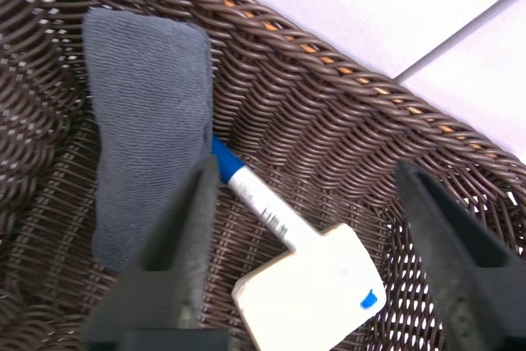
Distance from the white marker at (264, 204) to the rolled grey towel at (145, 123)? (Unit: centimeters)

My estimate is 9.1 centimeters.

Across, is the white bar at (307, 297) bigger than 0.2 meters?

no

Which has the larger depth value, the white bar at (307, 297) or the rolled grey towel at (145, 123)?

It's the white bar.

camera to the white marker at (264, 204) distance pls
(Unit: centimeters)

Approximately 21.3 centimeters.

